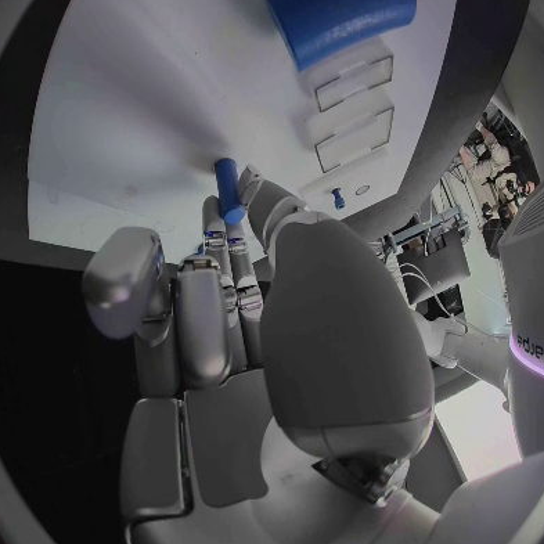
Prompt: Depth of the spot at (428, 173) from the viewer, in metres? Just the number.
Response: 0.260

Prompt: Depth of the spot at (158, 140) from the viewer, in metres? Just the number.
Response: 0.097

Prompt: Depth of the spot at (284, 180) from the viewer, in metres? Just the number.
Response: 0.185

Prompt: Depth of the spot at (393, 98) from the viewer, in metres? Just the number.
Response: 0.109

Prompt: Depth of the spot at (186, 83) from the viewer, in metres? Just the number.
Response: 0.074

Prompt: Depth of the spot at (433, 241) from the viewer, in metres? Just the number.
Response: 1.083

